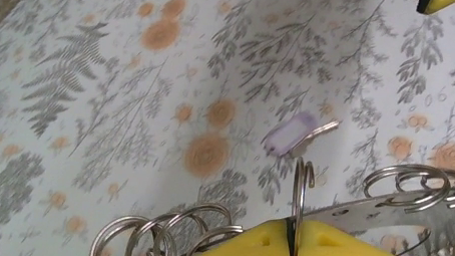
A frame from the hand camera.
the lilac key @ (290, 135) from gripper fingertips (centimeters)	24
